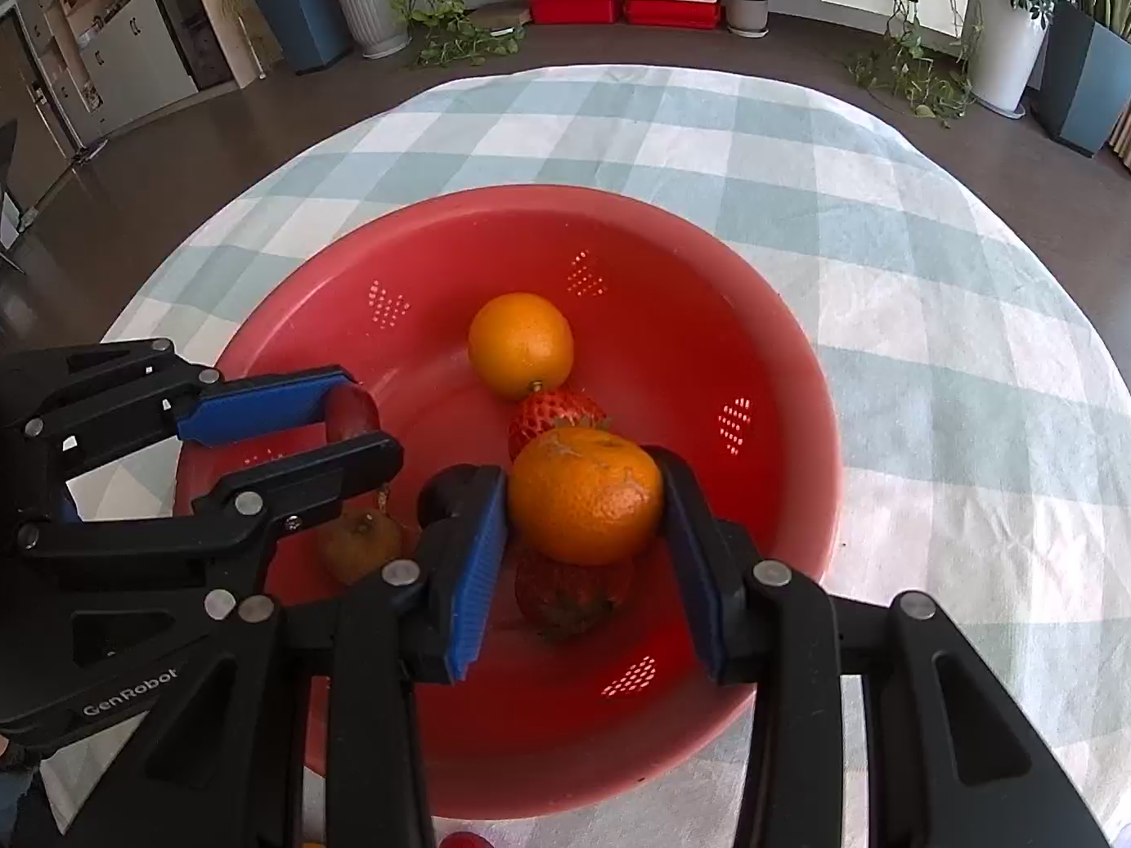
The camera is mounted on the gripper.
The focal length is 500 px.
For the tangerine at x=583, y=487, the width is 3.6 centimeters.
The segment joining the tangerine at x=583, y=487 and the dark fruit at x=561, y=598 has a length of 3.7 centimeters.
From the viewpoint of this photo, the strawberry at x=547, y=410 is 14.9 centimeters away.
